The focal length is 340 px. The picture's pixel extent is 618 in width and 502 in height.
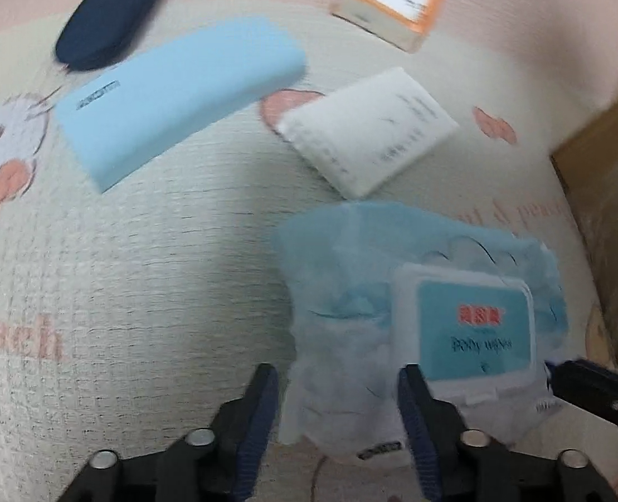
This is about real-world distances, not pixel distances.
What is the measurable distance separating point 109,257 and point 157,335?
4.6cm

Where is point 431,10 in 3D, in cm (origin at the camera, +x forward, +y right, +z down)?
(24.9, 10.4, -23.0)

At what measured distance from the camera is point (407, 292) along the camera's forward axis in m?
0.102

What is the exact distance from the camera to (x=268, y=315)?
158 mm

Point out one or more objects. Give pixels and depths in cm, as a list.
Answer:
- blue case (171, 93): 16.7 cm
- printed mat (71, 277): 13.8 cm

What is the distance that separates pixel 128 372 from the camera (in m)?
0.131

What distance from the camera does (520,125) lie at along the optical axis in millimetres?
289

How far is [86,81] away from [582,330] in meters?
0.416

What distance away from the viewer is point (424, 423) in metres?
0.070

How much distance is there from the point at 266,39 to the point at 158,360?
203 mm

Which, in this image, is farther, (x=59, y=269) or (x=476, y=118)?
(x=476, y=118)

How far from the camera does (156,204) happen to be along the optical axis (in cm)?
16.4

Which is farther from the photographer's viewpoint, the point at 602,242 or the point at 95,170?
the point at 602,242

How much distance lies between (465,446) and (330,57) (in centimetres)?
26.4

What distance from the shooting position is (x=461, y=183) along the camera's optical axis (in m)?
0.224

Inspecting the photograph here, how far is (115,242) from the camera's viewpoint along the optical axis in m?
0.151

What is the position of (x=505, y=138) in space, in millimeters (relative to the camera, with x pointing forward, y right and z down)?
(270, 179, -111)

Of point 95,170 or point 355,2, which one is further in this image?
point 355,2
